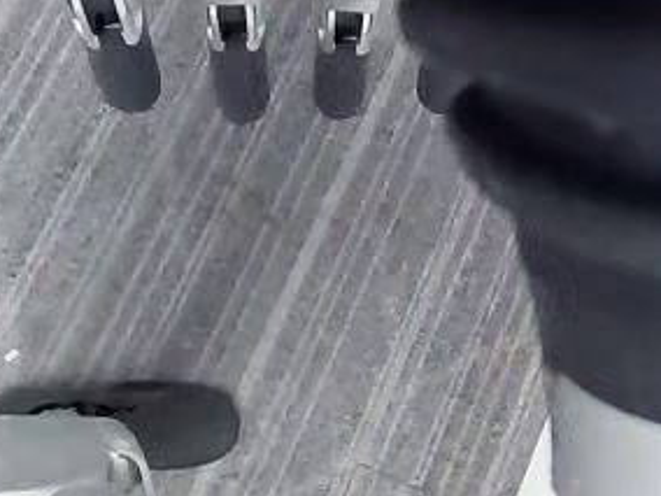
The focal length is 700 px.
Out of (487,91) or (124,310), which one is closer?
(487,91)

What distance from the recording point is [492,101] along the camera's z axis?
0.067 metres

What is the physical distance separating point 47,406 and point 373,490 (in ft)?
0.775

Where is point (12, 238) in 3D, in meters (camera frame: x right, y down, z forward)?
(-0.213, -0.009, 0.492)

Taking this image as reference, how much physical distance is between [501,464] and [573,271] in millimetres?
519

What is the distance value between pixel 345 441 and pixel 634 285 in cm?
49.0

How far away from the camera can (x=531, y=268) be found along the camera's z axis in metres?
0.078

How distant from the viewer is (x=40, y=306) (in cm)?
50.0

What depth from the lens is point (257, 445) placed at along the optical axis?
1.730 ft

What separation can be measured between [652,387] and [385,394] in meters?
0.476

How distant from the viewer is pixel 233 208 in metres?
0.507

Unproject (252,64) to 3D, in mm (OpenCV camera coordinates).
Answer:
(-28, -67, 249)

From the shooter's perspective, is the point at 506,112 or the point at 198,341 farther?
the point at 198,341

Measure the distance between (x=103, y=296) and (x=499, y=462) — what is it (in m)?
0.315

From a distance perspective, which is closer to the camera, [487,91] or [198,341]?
[487,91]

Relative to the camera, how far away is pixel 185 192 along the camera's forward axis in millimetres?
501

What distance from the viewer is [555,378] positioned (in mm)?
78

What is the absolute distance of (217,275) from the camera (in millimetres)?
511

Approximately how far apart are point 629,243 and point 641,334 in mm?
11

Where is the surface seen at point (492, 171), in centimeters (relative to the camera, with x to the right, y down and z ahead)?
(1.6, -0.8, 6.9)

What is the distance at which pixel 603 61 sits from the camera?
0.051 meters
